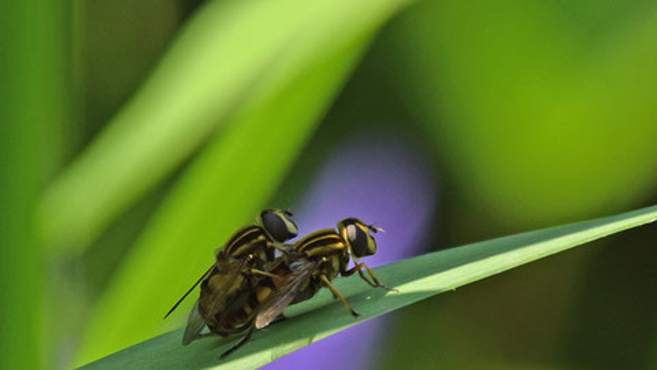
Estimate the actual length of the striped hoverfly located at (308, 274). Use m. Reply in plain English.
It's 0.014 metres long.

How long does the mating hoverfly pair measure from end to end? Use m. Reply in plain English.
It's 0.016 metres long.

